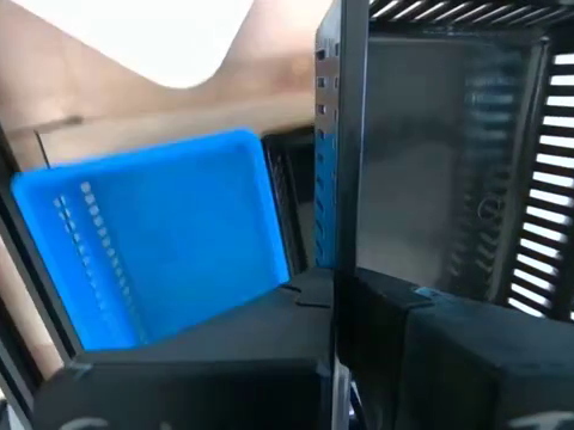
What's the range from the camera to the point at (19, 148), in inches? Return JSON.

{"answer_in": 10.9}

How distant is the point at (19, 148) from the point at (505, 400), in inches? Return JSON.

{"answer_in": 12.9}

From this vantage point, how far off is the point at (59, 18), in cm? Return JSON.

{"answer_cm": 24.9}

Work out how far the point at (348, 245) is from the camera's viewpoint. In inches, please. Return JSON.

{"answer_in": 3.6}

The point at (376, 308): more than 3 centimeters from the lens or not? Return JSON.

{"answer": true}

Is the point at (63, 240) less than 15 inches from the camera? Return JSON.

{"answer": true}

